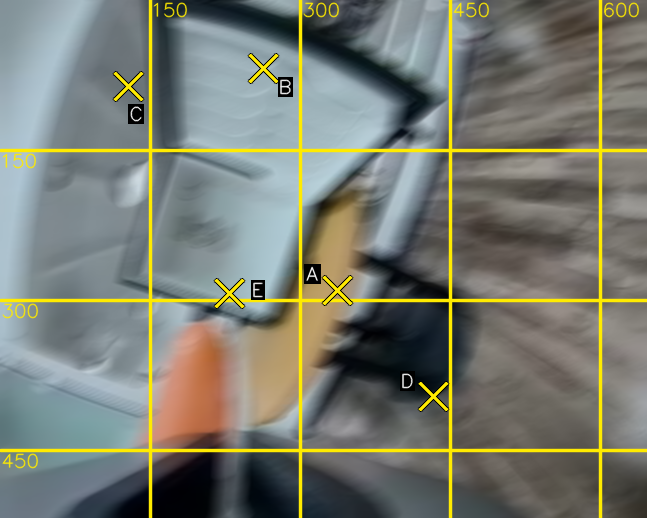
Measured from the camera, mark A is 572 mm away.
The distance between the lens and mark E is 847 mm.
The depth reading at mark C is 2607 mm.
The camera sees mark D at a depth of 1036 mm.
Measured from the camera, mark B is 399 mm away.
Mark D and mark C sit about 4324 mm from each other.
